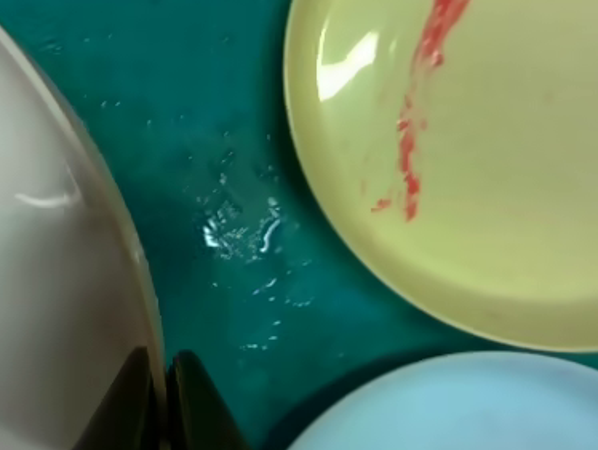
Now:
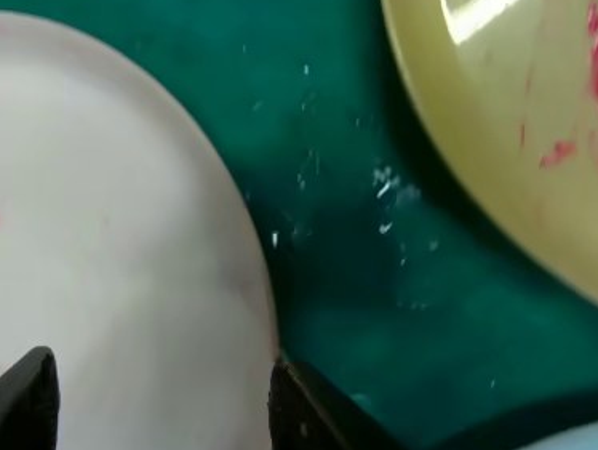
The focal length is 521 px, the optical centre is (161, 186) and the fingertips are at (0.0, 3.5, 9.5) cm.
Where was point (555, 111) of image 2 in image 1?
[380, 177]
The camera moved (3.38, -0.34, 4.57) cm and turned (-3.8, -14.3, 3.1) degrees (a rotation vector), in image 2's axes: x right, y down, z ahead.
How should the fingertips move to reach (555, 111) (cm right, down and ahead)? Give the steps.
Same point in image 1: (380, 177)
Lens distortion: small
Corrected for the turn = (380, 177) rotated by (3.8, 14.3, -3.1) degrees = (554, 120)
Shift in y = 120 - 111 = 9 px, too small to triangulate
Estimated depth: about 12.0 cm
Right of the camera = (x - centre x) * depth / focal length = (555 - 161) * 12.0 / 521 = 9.1 cm
Down from the camera = (y - centre y) * depth / focal length = (111 - 186) * 12.0 / 521 = -1.7 cm
From the fingertips = (right, down, depth) - fingertips = (9.1, -1.7, 12.0) - (0.0, 3.5, 9.5) = (9.1, -5.2, 2.5) cm
Would the fingertips close on that exact spot? no
